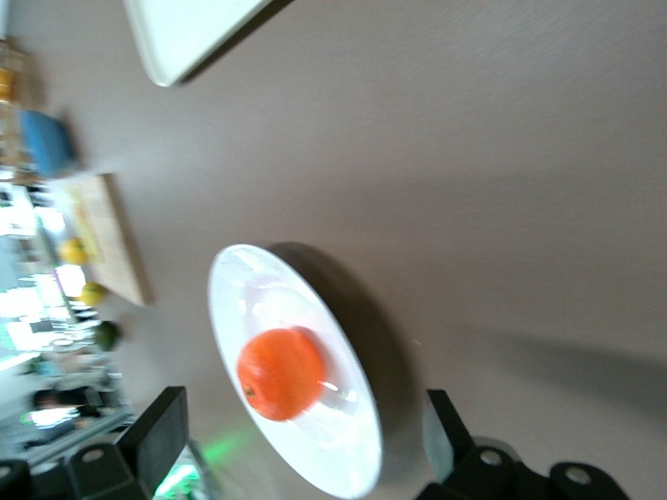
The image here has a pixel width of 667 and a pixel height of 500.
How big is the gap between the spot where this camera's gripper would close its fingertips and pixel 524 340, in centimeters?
11.1

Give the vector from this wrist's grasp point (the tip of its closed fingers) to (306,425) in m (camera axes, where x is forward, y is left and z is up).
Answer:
(0.209, 0.016, -0.102)

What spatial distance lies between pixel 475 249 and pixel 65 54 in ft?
2.43

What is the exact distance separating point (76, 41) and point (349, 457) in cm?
65.9

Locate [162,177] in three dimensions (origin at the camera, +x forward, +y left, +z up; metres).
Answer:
(0.493, 0.214, 0.091)

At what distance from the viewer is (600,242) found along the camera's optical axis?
0.525 ft

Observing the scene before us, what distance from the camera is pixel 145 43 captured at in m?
0.39

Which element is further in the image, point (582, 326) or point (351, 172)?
point (351, 172)

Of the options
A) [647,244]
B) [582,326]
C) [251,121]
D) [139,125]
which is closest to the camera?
[647,244]

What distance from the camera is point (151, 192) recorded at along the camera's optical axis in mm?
539

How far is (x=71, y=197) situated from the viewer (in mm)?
903

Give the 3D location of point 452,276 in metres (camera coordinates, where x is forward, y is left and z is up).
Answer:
(0.219, -0.063, -0.014)

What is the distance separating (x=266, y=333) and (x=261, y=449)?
29.2cm

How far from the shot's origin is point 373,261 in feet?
0.86

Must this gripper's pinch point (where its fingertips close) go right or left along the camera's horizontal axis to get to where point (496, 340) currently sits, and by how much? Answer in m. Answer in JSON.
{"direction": "right", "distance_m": 0.095}

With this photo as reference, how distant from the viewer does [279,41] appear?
0.26m

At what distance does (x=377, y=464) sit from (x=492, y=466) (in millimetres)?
194

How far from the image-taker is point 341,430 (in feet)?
1.07

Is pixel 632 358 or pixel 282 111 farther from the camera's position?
pixel 282 111

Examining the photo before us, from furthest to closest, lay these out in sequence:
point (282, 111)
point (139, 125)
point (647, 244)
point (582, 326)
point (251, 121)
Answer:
point (139, 125) → point (251, 121) → point (282, 111) → point (582, 326) → point (647, 244)

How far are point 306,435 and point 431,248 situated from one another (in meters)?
0.24

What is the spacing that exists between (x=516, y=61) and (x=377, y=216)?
0.11 meters

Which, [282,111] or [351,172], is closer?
[351,172]

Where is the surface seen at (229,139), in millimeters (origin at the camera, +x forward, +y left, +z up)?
(347, 92, 97)

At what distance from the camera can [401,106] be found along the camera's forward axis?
0.21 meters

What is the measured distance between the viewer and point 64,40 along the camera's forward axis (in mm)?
618

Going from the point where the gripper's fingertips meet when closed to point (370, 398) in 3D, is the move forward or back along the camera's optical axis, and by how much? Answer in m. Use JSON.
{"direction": "forward", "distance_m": 0.091}
